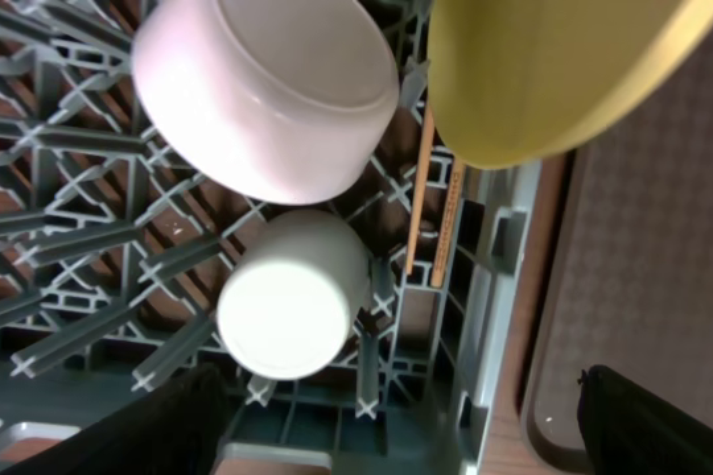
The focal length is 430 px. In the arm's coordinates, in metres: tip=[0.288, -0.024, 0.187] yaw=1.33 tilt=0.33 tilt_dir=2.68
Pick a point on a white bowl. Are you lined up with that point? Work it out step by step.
White bowl: at (267, 73)
Where the gripper would land: (375, 252)
Gap right in the image ≈ -0.041 m
Gap up in the image ≈ 0.085 m
Image right, in the arm's axes = (cos(yaw), sin(yaw)) = (cos(1.33), sin(1.33)) = (0.238, 0.971)
Image up, in the arm's axes = (-sin(yaw), cos(yaw)) = (-0.971, 0.238)
Move = gap right × image right + gap up × image up = -0.041 × (0.238, 0.971) + 0.085 × (-0.971, 0.238) = (-0.092, -0.020) m
Goal = tip + move = (0.288, -0.024) + (-0.092, -0.020) = (0.196, -0.044) m
Length of the move = √((-0.092)² + (-0.020)²) = 0.094 m
Lined up (within 0.02 m)? 0.094 ≥ 0.02, so no
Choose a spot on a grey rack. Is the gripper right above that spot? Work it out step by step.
Grey rack: at (65, 136)
Where the gripper would land: (375, 252)
Gap right in the image ≈ -0.144 m
Gap up in the image ≈ 0.066 m
Image right, in the arm's axes = (cos(yaw), sin(yaw)) = (cos(1.33), sin(1.33)) = (0.238, 0.971)
Image up, in the arm's axes = (-sin(yaw), cos(yaw)) = (-0.971, 0.238)
Move = gap right × image right + gap up × image up = -0.144 × (0.238, 0.971) + 0.066 × (-0.971, 0.238) = (-0.098, -0.124) m
Goal = tip + move = (0.288, -0.024) + (-0.098, -0.124) = (0.190, -0.148) m
Length of the move = √((-0.098)² + (-0.124)²) = 0.158 m
Lined up (within 0.02 m)? 0.158 ≥ 0.02, so no
